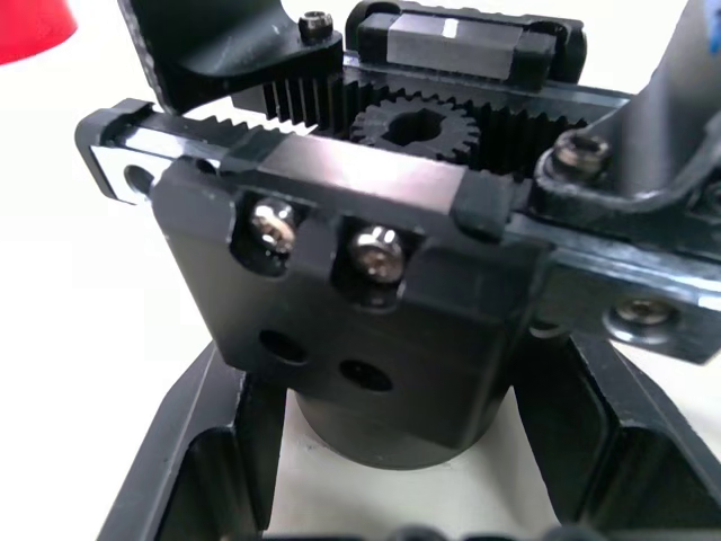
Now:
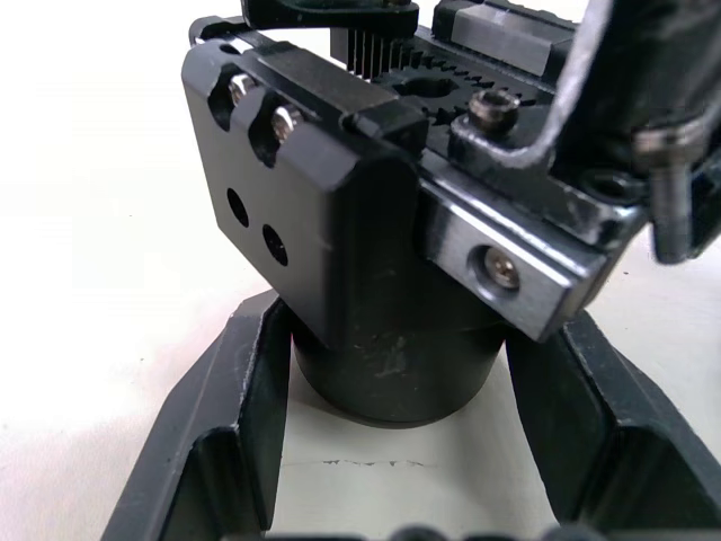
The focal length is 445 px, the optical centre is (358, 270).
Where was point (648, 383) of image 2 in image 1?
on the gripper
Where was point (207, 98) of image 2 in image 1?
moved
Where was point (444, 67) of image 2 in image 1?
moved
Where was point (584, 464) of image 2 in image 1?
on the gripper
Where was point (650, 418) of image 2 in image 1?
on the gripper
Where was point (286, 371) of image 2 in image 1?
on the gripper
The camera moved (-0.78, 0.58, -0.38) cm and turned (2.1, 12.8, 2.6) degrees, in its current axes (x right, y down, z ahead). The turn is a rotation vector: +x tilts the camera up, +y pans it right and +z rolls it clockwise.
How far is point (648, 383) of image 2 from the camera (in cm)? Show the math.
In image 1: it moves with the camera, so can't triangulate
Depth by eye: about 6.1 cm
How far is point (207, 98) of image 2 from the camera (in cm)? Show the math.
In image 1: it moved, so can't triangulate
Depth by eye: about 5.8 cm
